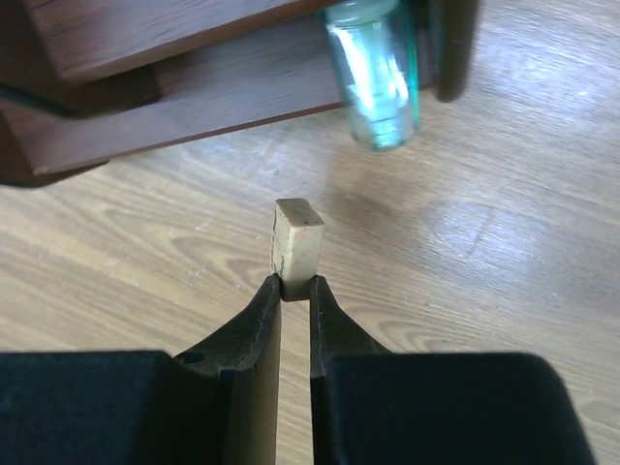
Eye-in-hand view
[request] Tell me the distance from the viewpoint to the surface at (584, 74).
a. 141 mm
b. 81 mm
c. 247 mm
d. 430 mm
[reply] a.
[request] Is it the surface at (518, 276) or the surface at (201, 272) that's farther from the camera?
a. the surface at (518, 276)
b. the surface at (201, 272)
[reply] b.
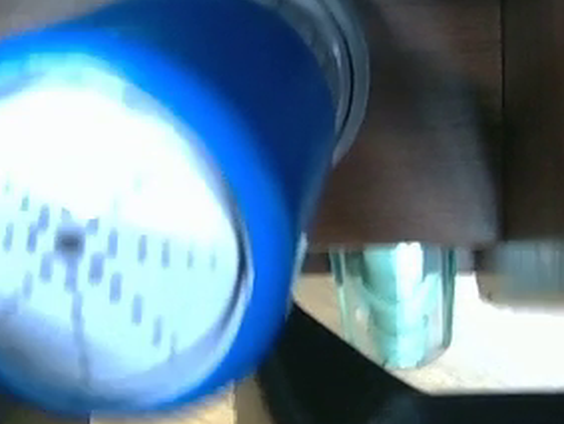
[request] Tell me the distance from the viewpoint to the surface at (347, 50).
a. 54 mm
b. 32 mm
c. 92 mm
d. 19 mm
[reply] c.
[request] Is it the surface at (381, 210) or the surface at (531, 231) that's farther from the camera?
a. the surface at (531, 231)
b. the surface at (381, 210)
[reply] b.
